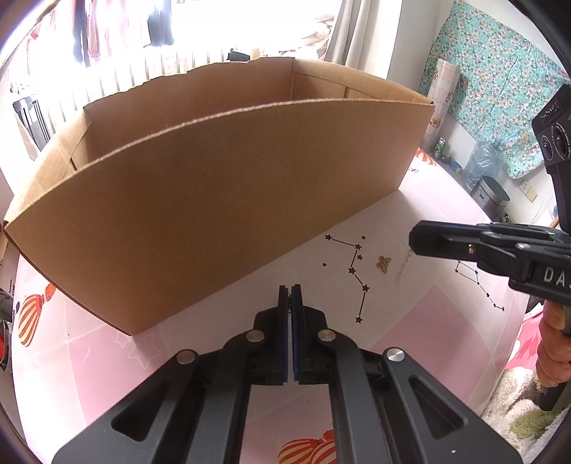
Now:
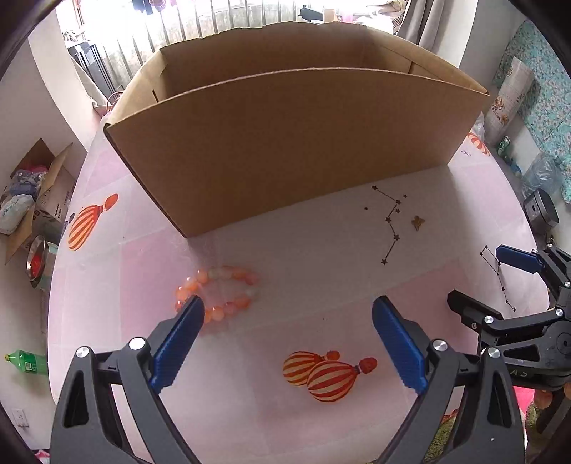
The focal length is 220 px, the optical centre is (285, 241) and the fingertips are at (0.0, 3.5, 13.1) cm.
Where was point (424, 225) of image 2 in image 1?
[391, 264]
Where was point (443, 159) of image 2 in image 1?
[395, 184]
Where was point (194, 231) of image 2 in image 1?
[137, 328]
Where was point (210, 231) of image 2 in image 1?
[154, 325]
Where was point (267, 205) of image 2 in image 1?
[212, 285]
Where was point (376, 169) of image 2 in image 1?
[327, 215]
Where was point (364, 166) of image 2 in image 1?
[314, 216]
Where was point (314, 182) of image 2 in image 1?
[260, 250]
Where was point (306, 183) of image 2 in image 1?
[251, 253]
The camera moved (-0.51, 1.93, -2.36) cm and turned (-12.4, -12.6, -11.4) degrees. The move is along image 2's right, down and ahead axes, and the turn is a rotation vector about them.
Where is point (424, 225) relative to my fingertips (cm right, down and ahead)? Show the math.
Match in image 1: (391, 264)
Lens distortion: too large to triangulate
Depth ≈ 16.7 cm
Right of the camera ≈ 12.3 cm
Down from the camera ≈ -1.4 cm
Offset = (right, down, depth) - fingertips = (12.3, -1.4, 16.7) - (0.0, 3.5, 13.1) = (12.3, -4.9, 3.6) cm
Is that point where the fingertips would close? no
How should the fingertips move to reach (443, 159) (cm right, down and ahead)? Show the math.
Match in image 1: (395, 184)
Lens distortion: too large to triangulate
Depth ≈ 18.5 cm
Right of the camera ≈ 17.6 cm
Down from the camera ≈ -9.0 cm
Offset = (right, down, depth) - fingertips = (17.6, -9.0, 18.5) - (0.0, 3.5, 13.1) = (17.6, -12.5, 5.4) cm
Is that point where the fingertips would close? no
